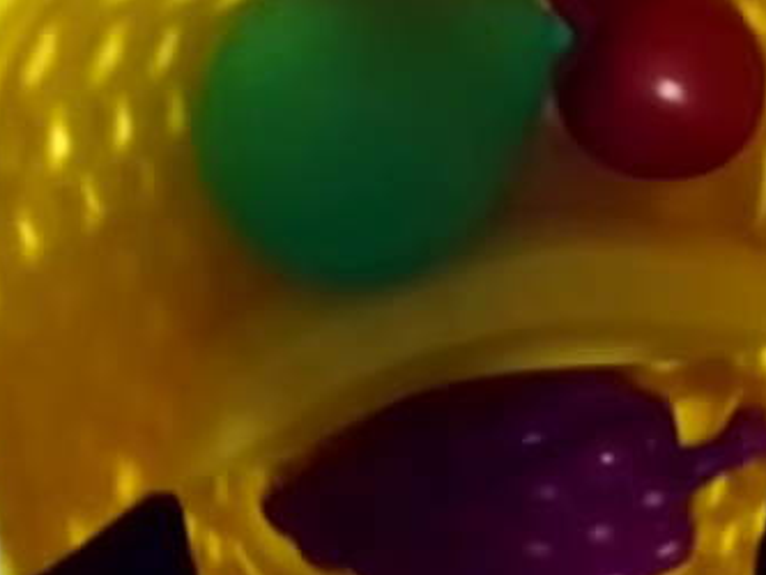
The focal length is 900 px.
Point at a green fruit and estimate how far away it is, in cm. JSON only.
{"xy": [376, 93], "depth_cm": 16.2}
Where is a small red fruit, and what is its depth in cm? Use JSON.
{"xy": [665, 72], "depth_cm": 17.5}
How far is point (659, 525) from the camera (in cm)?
21.2
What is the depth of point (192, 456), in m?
0.19
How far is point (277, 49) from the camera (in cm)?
15.9
